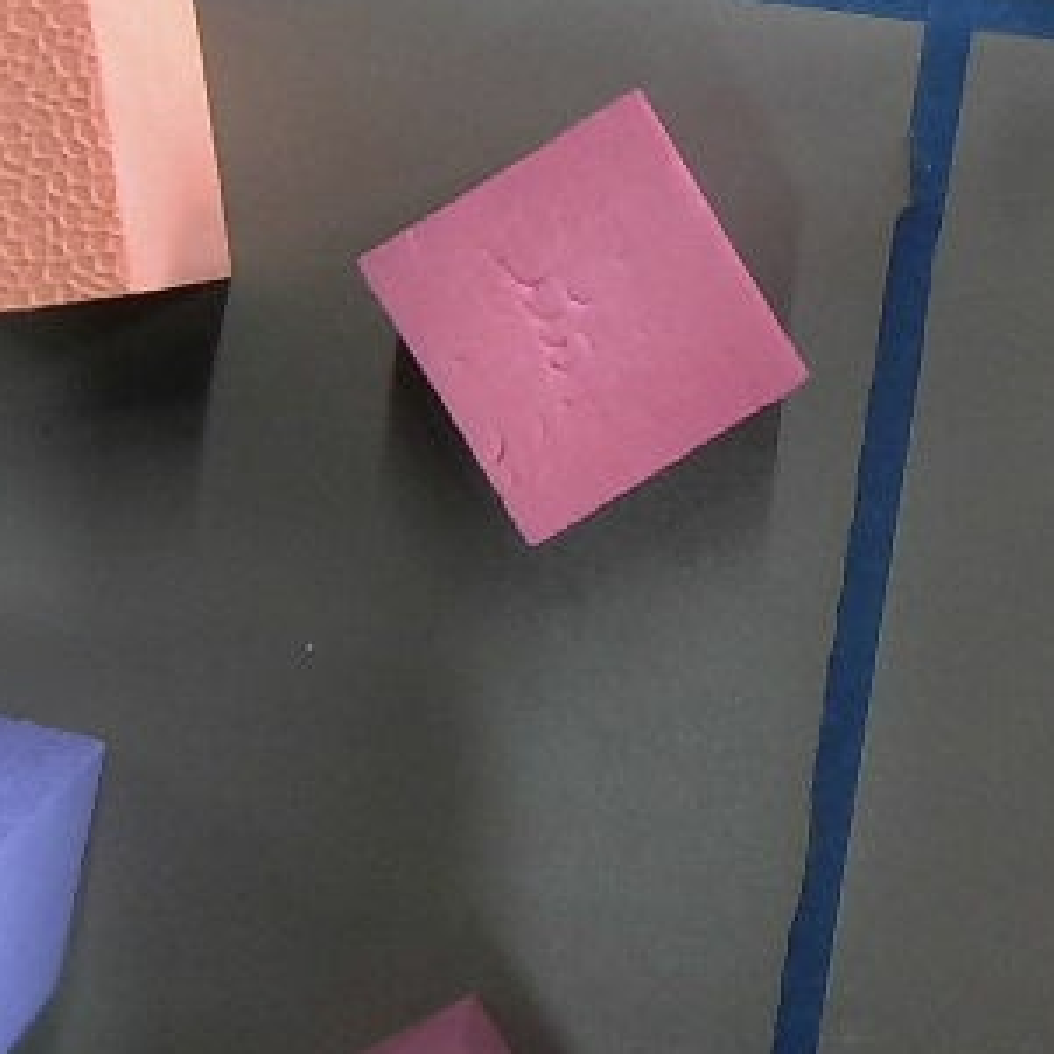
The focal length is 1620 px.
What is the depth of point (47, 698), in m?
0.360
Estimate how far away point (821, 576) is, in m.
0.354
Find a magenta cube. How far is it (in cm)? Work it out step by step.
Position in the image: (576, 306)
Edges: (498, 176), (671, 460)
Size in the image = sqrt((671 - 498)**2 + (460 - 176)**2) = 333 px
Actual size ~ 6.0 cm
Depth = focal length * actual size / size in the image = 1620 * 6.0 / 333 = 29.2 cm
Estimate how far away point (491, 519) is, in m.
0.354
